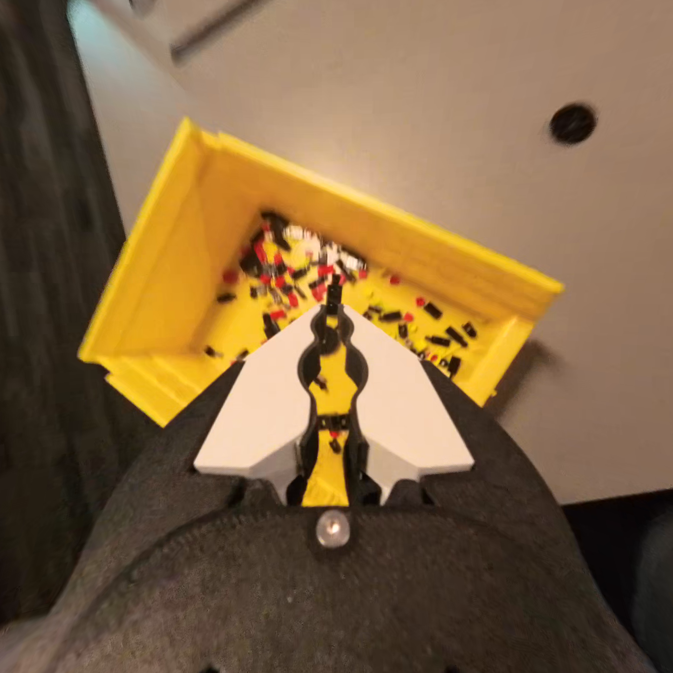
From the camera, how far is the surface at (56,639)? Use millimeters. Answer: 41 mm
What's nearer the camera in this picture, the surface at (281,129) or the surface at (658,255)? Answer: the surface at (658,255)
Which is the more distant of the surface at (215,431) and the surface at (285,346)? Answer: the surface at (285,346)
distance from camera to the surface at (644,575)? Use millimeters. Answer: 299 mm
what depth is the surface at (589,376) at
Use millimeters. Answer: 228 mm
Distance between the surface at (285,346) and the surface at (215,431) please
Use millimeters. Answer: 39 mm
